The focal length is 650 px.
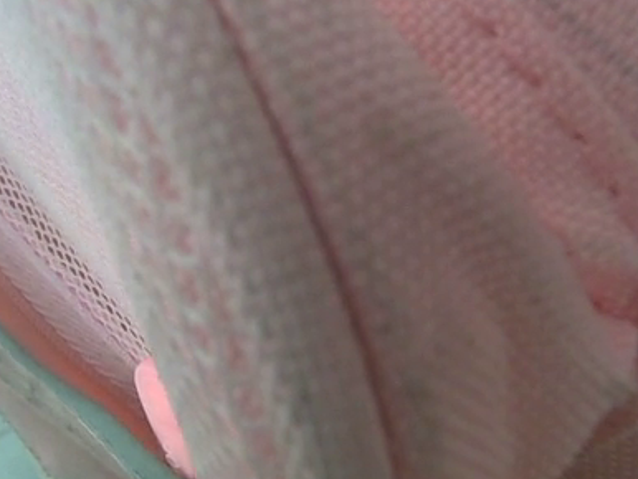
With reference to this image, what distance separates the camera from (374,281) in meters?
0.047

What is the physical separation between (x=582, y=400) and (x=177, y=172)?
39 mm

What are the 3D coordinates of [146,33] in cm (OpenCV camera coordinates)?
(-1.1, -1.3, 4.3)

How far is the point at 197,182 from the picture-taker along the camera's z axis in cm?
4.4

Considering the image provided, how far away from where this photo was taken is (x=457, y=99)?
0.053 meters

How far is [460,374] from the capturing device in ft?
0.169

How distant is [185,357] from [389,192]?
0.064 ft

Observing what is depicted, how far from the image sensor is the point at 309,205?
46mm

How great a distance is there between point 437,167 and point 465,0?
13mm

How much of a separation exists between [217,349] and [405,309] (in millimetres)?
14

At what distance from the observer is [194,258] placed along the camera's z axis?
0.149ft

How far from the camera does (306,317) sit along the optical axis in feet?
0.150

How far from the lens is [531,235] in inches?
2.10

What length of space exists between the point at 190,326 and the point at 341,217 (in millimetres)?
13

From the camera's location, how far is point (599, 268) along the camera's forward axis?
2.13 inches

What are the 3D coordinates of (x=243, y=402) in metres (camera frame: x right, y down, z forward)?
(-0.006, 0.012, 0.047)

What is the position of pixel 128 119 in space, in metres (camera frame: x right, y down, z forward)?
(-0.013, -0.008, 0.045)
